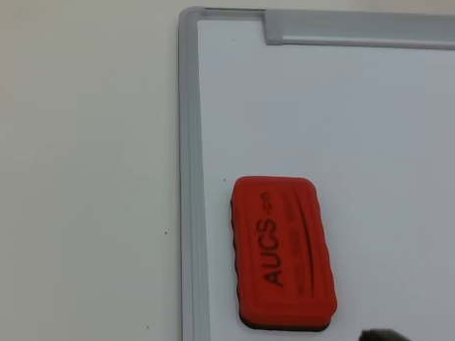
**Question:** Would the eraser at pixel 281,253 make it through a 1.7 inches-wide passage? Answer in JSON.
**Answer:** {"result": false}

